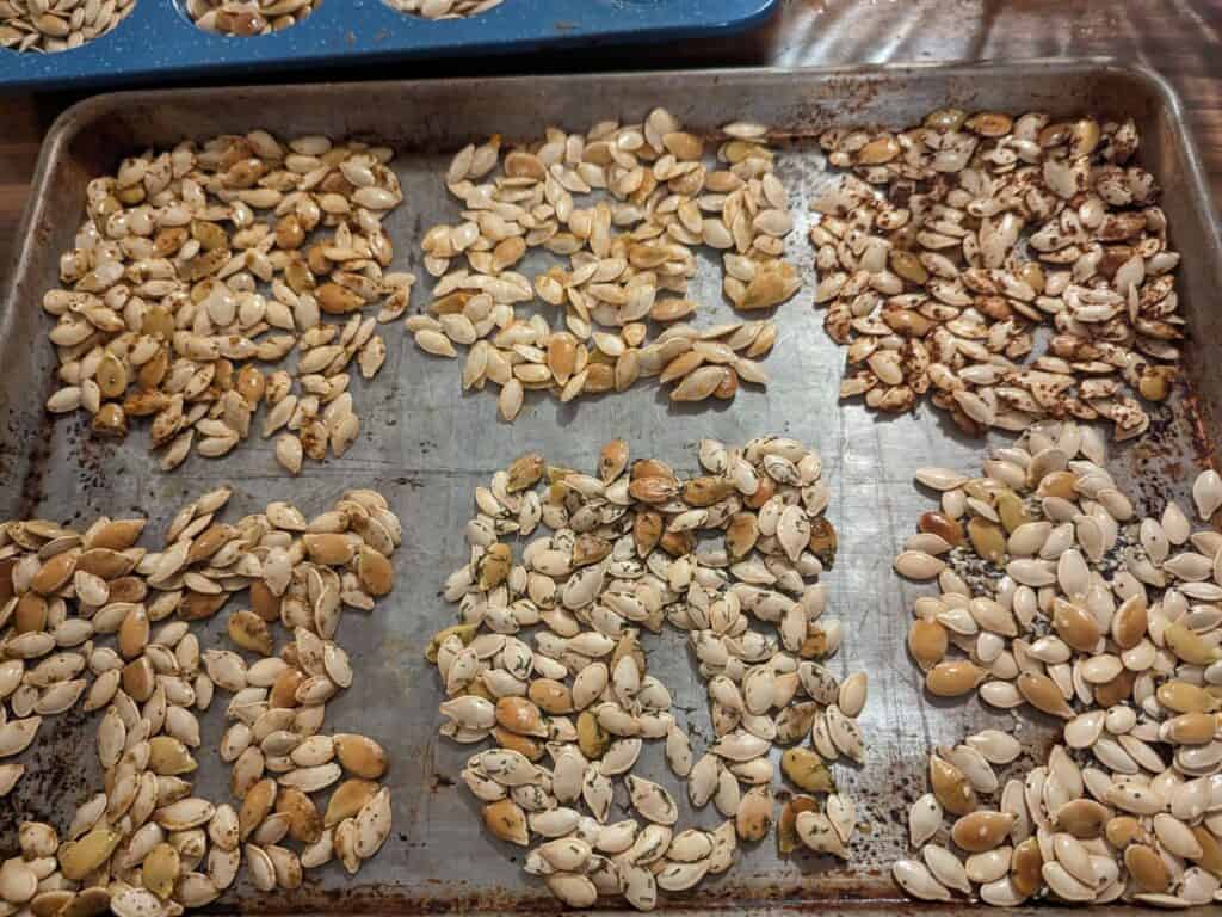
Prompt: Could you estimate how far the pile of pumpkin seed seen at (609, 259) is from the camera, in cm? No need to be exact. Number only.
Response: 47

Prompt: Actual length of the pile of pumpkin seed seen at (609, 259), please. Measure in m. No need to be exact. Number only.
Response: 0.14

